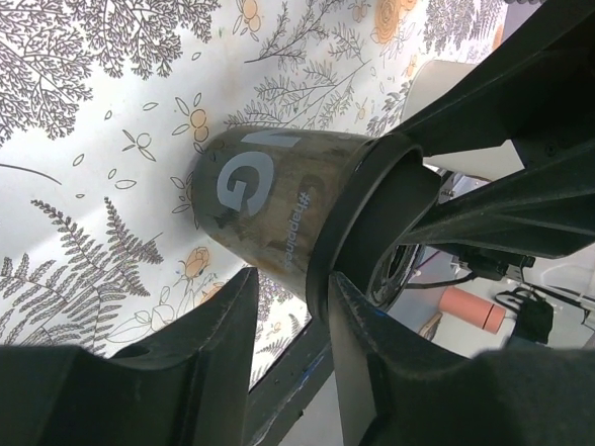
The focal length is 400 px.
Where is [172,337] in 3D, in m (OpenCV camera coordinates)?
(-0.026, 0.024, 0.082)

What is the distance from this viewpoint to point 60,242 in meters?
0.16

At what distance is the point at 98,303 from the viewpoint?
0.600 feet

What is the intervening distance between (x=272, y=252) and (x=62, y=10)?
0.11 meters

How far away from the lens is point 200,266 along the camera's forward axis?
0.757 ft

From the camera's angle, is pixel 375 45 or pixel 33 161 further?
pixel 375 45

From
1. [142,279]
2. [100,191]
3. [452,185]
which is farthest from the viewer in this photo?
[452,185]

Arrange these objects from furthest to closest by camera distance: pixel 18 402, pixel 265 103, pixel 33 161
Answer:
pixel 265 103, pixel 33 161, pixel 18 402

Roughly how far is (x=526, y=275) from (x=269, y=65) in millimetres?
392

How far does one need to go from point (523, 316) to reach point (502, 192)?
9.743 ft

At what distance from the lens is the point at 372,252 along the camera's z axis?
142mm

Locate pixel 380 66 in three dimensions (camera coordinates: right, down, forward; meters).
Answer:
(0.068, -0.128, 0.326)

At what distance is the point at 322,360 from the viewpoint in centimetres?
43.7

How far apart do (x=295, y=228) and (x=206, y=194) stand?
0.204 ft

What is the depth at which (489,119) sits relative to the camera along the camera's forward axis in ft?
0.58

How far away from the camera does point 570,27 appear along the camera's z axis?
0.14 metres

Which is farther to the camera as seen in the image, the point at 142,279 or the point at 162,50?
the point at 142,279

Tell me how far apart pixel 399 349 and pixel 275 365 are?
30.2cm

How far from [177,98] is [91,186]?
0.06 meters

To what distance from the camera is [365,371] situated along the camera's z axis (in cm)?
7.1

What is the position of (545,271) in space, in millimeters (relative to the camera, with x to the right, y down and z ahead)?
(277, 54, 440)

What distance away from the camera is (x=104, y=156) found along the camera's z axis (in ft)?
0.53

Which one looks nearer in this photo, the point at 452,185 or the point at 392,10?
the point at 392,10
